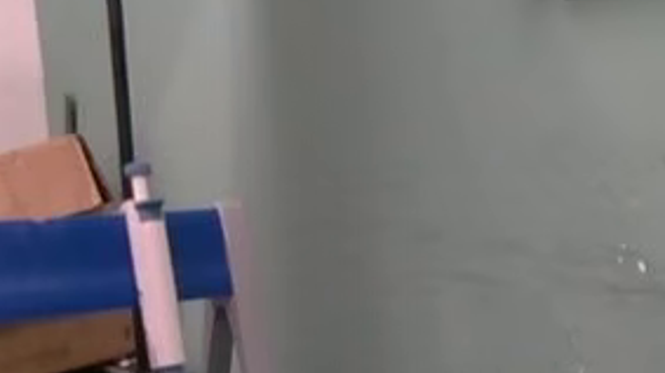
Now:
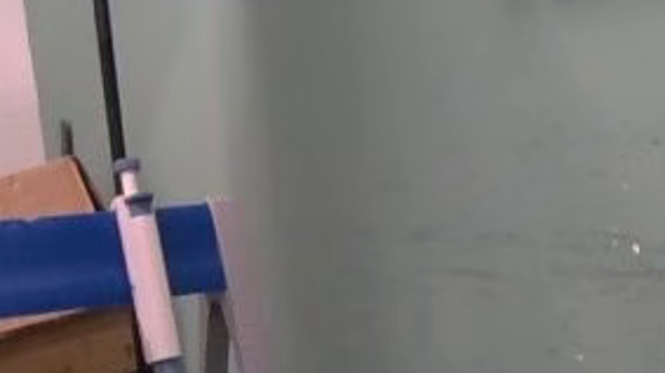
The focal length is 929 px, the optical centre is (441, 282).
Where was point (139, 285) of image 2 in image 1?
[147, 290]
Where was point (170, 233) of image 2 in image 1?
[178, 238]
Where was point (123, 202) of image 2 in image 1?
[133, 207]
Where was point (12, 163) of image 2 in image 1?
[15, 138]
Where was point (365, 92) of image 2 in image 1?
[375, 91]
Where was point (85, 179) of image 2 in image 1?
[90, 160]
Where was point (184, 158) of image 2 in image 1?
[189, 143]
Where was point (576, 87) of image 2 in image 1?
[590, 102]
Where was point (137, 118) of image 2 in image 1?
[143, 99]
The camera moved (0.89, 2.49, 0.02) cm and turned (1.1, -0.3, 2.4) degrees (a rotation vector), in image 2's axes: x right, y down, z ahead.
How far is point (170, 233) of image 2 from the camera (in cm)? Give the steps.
Same point in image 1: (178, 238)
Lens distortion: small
With the camera's turn undone = (178, 238) rotated by (-1.1, 0.3, -2.4) degrees = (182, 267)
Disparity in y = 267 - 233 = 34 px
Pixels from centre = 267 - 282 = -15 px
Depth = (focal length × move down - pixels from centre × move ahead) / disparity = (929 × 2.49 - (-15) × 0.02) / 34 = (2313.21 - (-0.3)) / 34 = 2313.51 / 34 = 68.0 cm
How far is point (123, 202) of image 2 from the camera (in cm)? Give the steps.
Same point in image 1: (133, 207)
Lens distortion: small
With the camera's turn undone = (133, 207) rotated by (-1.1, 0.3, -2.4) degrees = (136, 238)
Disparity in y = 238 - 202 = 36 px
Pixels from centre = 238 - 282 = -44 px
Depth = (focal length × move down - pixels from centre × move ahead) / disparity = (929 × 2.49 - (-44) × 0.02) / 36 = (2313.21 - (-0.88)) / 36 = 2314.09 / 36 = 64.3 cm
